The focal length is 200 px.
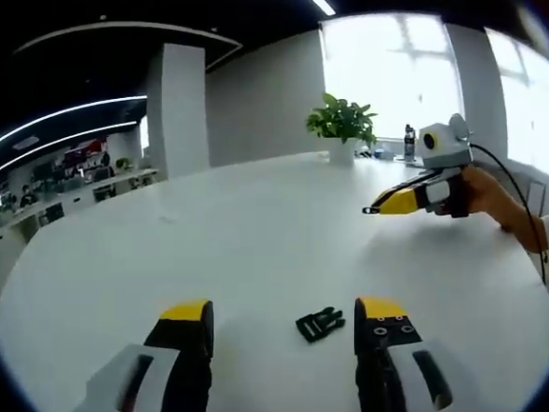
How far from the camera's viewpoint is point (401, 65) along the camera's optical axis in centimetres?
156.3

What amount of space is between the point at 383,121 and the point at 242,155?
7.101 feet

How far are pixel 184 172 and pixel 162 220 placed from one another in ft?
8.583

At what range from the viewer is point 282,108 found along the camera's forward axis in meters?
2.533

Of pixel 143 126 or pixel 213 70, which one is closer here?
pixel 213 70

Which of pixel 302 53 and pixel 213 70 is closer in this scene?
pixel 302 53

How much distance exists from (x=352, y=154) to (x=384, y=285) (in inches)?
35.34

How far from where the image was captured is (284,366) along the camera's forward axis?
0.091 m

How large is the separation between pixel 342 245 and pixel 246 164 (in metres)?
0.885

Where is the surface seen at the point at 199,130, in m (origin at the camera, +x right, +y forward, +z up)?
(-1.140, 2.759, 1.140)

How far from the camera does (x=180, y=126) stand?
248.9 cm

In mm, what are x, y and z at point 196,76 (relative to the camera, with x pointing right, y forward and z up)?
(-1220, 2495, 2015)

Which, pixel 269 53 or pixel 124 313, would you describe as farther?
pixel 269 53

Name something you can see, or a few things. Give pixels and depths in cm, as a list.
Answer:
- white pillar [173,112]: 236.2 cm
- white table [249,245]: 23.4 cm
- potted plant [343,124]: 87.9 cm

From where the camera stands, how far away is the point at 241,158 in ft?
10.445

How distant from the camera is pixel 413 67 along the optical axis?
1.489 meters

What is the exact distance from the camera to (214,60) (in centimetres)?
278.1

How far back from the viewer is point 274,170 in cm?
74.7
